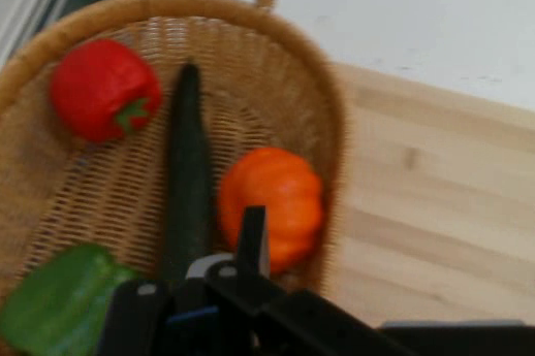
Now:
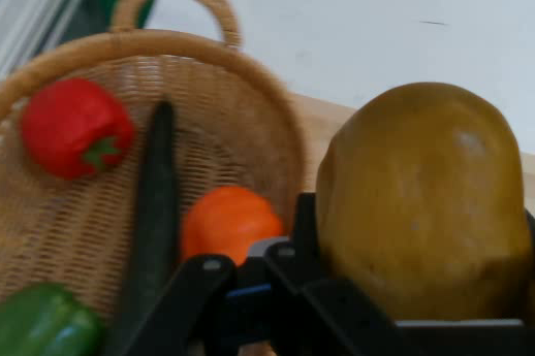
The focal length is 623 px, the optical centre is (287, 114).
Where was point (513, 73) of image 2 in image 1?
[533, 39]
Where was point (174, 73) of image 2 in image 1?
[199, 36]
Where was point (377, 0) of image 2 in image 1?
out of view
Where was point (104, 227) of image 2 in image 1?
[134, 189]
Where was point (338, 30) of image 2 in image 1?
out of view
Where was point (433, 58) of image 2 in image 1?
[452, 23]
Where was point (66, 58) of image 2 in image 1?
[91, 18]
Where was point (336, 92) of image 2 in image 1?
[357, 56]
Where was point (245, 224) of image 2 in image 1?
[287, 184]
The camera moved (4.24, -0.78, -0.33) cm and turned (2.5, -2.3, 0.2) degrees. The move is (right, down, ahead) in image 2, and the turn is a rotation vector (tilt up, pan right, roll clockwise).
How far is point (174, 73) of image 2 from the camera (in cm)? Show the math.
In image 1: (199, 36)
Lens distortion: small
With the camera's turn undone = (199, 36) rotated by (-2.5, 2.3, -0.2) degrees = (224, 64)
Shift in x = 224 - 174 = 50 px
Pixels from centre = 224 - 287 = -63 px
Depth = (focal length × move right - pixels from centre × move ahead) / shift = (623 × 4.24 - (-63) × (-0.33)) / 50 = (2641.52 - 20.79) / 50 = 2620.73 / 50 = 52.4 cm
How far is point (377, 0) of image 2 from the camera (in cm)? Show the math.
In image 1: out of view, so can't triangulate
Depth ≈ 66.0 cm
